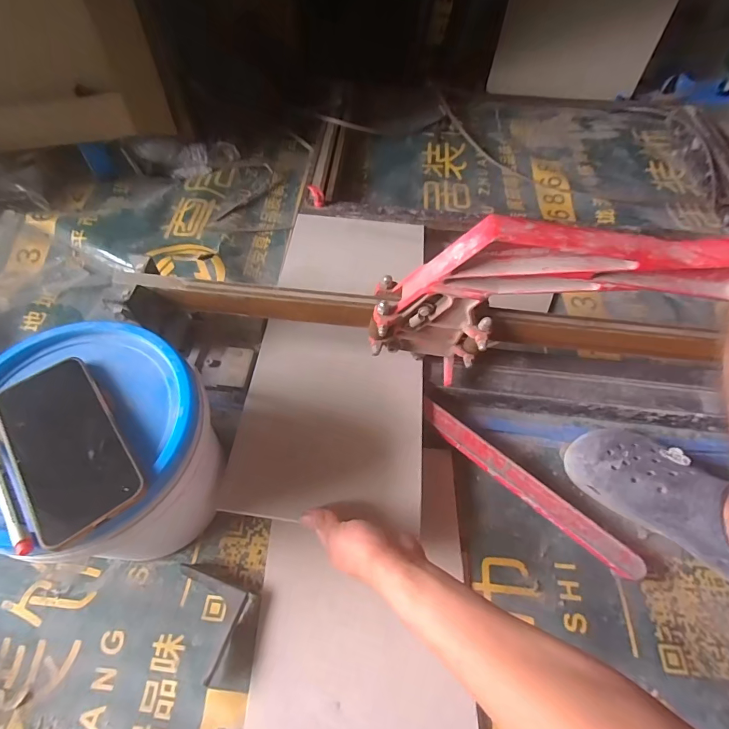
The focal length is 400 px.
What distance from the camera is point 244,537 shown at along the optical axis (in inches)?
18.63

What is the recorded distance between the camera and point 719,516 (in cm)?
44.0

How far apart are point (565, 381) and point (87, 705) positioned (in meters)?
0.663

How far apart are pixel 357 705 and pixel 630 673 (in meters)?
0.284

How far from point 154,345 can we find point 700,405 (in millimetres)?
680

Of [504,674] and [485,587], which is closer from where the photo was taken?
[504,674]

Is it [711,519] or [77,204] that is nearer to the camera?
[711,519]

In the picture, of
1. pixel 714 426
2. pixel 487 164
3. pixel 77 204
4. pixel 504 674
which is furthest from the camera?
pixel 487 164

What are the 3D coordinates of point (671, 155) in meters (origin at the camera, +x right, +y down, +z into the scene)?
(0.705, -0.483, 0.983)

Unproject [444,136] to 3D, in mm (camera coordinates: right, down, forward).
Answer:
(180, -527, 946)

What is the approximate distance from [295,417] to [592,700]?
366 millimetres

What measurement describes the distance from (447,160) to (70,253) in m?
0.782

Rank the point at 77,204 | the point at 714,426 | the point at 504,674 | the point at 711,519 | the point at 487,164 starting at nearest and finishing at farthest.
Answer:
the point at 504,674, the point at 711,519, the point at 714,426, the point at 77,204, the point at 487,164

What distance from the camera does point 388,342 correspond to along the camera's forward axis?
493 mm

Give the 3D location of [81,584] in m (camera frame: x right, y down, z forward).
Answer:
(-0.319, 0.247, 0.426)

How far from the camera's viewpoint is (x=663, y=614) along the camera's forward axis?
1.526 feet

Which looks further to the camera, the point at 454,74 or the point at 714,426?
the point at 454,74

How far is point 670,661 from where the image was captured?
1.439ft

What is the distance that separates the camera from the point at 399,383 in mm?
539

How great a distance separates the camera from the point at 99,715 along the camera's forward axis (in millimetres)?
375

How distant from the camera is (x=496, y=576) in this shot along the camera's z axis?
472 mm

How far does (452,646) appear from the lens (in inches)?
12.14

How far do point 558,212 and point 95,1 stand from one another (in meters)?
0.865
